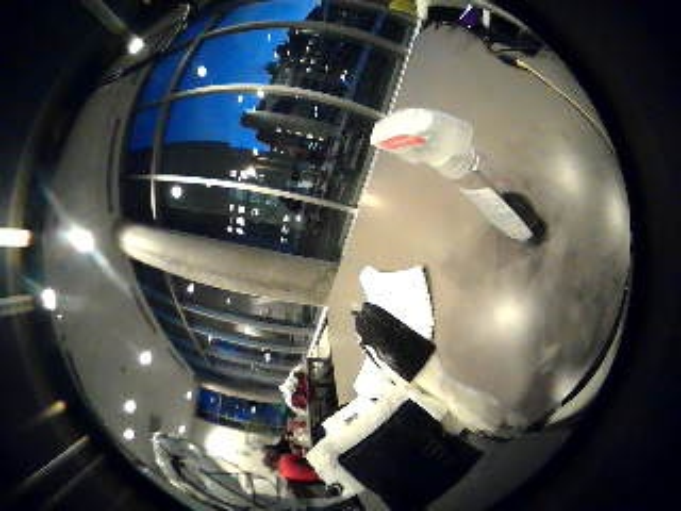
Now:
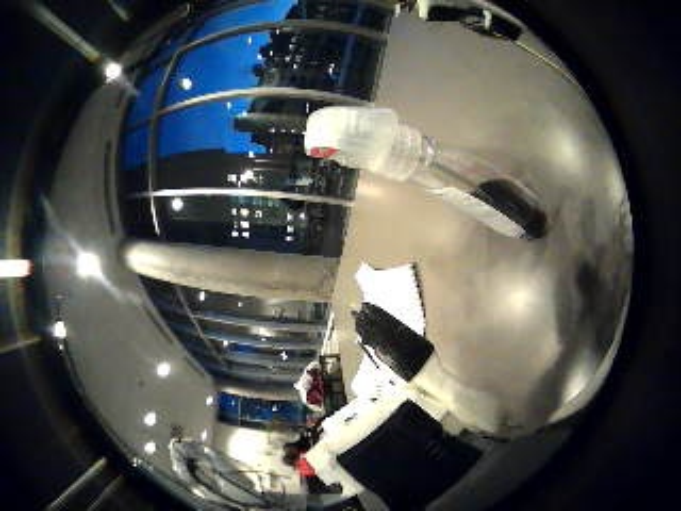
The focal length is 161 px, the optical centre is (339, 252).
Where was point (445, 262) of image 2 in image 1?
[455, 265]
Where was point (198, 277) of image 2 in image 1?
[191, 268]
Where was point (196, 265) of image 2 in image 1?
[191, 255]
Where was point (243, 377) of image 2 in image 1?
[225, 375]
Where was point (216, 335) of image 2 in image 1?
[201, 329]
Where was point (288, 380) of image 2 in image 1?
[270, 381]
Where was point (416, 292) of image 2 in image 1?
[426, 293]
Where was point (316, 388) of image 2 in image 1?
[301, 391]
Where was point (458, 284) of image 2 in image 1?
[467, 284]
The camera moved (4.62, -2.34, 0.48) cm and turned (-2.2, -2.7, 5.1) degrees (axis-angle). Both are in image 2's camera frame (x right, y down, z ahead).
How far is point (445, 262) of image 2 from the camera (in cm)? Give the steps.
In image 1: (455, 265)
Lens distortion: too large to triangulate
Estimated depth ≈ 24.4 cm
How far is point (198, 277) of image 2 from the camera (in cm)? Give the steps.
In image 1: (191, 268)
Lens distortion: too large to triangulate
Estimated depth ≈ 156.4 cm
